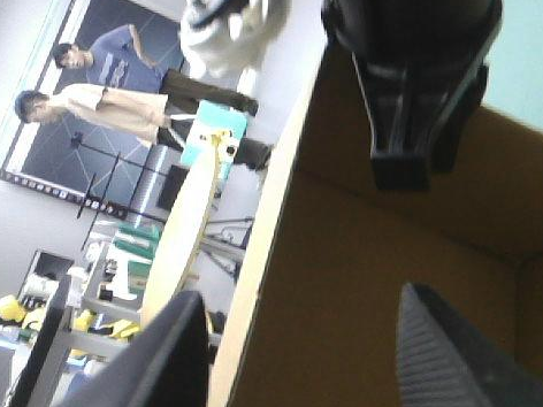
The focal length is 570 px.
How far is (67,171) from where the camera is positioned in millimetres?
5959

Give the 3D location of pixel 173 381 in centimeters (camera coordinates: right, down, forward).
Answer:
(-1.6, 2.8, 9.3)

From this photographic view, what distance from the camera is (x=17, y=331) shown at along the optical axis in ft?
10.330

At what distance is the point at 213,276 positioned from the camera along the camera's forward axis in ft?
15.180

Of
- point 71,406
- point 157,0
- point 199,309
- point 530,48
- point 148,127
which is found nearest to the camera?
point 71,406

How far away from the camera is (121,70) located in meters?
5.180

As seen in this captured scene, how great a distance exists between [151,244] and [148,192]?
252.8 cm

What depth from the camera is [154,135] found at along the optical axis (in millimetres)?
3370

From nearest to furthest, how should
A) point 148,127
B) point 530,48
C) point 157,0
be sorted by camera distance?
1. point 530,48
2. point 148,127
3. point 157,0

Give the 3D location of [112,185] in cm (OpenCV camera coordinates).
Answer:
(-165.2, -18.9, 601.5)

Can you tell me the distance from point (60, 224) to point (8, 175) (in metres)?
0.690

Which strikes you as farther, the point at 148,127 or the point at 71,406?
the point at 148,127

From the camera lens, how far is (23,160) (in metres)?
5.853

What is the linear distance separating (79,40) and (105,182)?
56.28 inches

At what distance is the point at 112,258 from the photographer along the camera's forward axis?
358.0 centimetres

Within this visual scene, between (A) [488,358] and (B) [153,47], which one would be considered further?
(B) [153,47]

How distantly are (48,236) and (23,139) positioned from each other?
1003 millimetres

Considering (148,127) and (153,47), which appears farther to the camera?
(153,47)

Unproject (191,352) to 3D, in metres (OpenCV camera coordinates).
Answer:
(-0.014, 0.027, 0.105)

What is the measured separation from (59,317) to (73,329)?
0.068 meters

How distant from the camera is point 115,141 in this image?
606.4cm

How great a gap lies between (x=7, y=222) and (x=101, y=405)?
628.5cm

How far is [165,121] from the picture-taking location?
10.908 ft
